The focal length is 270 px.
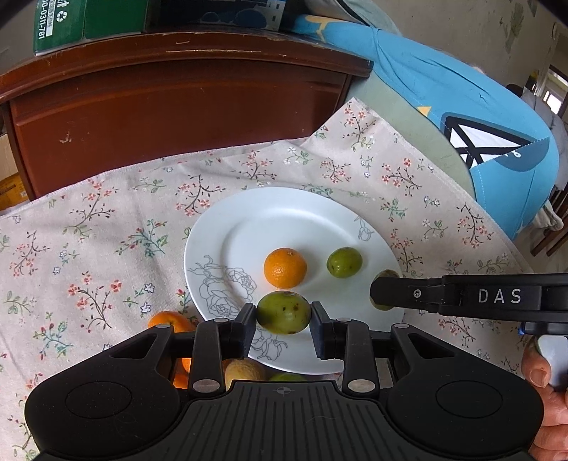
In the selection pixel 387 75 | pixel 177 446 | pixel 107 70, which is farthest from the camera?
pixel 387 75

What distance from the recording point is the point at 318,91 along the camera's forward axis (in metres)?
0.33

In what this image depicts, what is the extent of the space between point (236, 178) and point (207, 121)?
0.266ft

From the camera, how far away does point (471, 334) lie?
0.774ft

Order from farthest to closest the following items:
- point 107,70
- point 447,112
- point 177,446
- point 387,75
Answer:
point 387,75 > point 447,112 > point 107,70 > point 177,446

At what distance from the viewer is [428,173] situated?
287mm

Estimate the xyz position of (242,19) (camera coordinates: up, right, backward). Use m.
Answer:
(0.411, -0.076, -0.348)

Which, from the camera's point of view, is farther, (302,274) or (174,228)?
(174,228)

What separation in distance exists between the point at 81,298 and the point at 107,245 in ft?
0.19

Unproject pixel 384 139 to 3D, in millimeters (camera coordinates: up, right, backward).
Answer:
(146, 138, -330)

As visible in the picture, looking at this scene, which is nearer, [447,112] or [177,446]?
[177,446]

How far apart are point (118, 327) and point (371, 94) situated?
42.0 cm

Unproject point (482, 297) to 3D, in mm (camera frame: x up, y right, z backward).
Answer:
(-22, 83, -87)

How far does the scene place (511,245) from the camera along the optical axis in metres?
0.23

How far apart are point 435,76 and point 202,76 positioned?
0.28m

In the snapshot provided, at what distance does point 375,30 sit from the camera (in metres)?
0.29

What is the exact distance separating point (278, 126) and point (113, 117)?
0.714 feet

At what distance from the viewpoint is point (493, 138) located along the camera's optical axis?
0.21m

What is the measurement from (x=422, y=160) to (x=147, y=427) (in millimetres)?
348

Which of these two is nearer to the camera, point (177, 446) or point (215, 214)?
point (177, 446)

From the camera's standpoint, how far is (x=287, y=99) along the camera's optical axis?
0.31 metres

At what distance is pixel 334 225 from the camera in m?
0.29

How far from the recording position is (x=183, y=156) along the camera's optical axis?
0.29 metres
